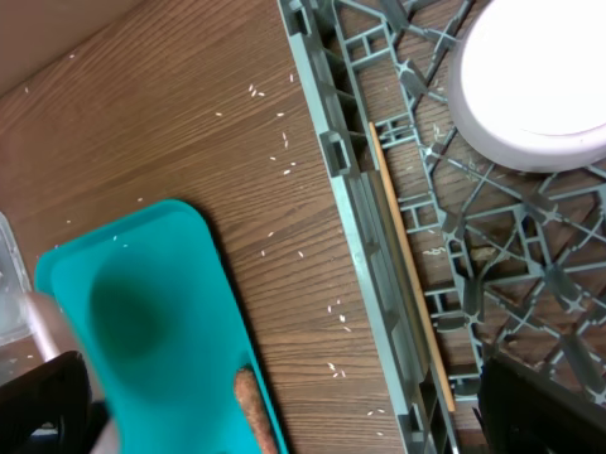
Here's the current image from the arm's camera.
Please say if the grey rack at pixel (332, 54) is on the left or right of the tool.
right

What distance along the pointing axis separates the jaws from the grey rack (centimetres)?
about 26.0 centimetres

In the wrist camera's image, what's the vertical gap between the grey rack and the gripper's pointing direction (centimetres)?
up 6.0 centimetres

